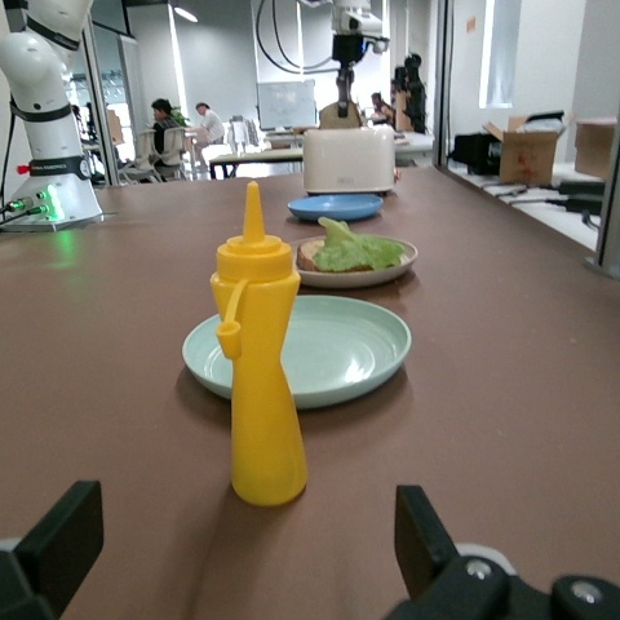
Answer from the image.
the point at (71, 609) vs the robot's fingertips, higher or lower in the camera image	lower
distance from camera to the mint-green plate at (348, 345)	18.0 in
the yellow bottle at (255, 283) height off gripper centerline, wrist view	up: 2.5 in
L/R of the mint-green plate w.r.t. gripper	right
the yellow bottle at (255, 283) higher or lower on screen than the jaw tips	higher
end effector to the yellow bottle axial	3.3 in
